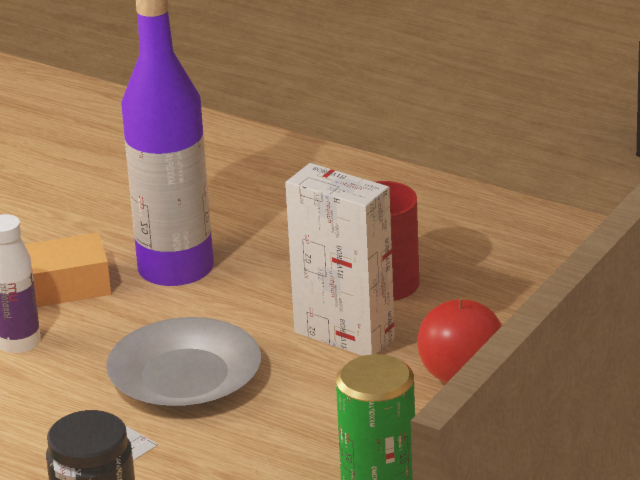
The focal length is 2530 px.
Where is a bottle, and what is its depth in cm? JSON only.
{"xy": [166, 159], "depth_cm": 240.4}
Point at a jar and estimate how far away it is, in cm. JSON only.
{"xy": [89, 448], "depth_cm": 207.0}
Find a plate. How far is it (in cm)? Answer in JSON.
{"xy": [183, 361], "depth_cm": 236.2}
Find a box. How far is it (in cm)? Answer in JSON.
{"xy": [340, 259], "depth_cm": 231.9}
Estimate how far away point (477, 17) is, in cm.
498.9
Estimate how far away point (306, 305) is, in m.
2.37
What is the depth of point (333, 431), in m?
2.27
